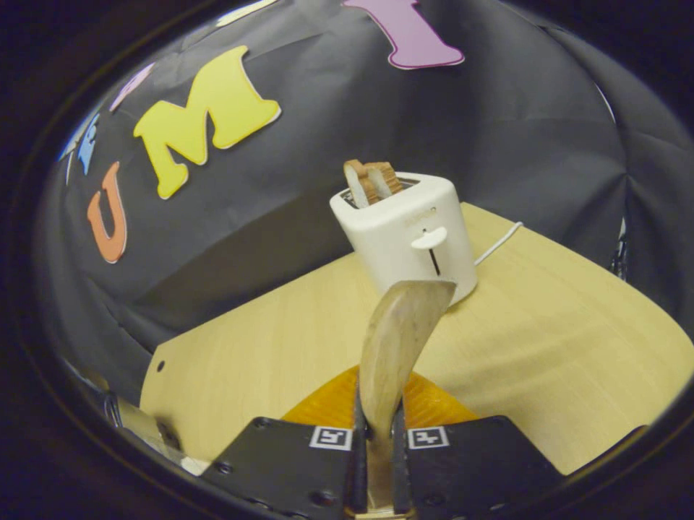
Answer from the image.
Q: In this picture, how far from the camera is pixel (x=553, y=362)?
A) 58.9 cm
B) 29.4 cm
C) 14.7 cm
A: C)
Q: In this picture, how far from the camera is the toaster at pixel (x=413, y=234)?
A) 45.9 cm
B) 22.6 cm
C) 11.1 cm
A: B)
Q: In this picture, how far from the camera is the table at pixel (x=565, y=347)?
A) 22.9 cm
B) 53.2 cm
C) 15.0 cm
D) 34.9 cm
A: C)
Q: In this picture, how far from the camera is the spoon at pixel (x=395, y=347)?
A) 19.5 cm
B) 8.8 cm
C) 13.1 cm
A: B)
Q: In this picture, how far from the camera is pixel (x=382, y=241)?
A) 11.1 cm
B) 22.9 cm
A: B)
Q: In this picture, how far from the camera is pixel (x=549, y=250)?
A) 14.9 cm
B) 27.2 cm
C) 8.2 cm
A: B)
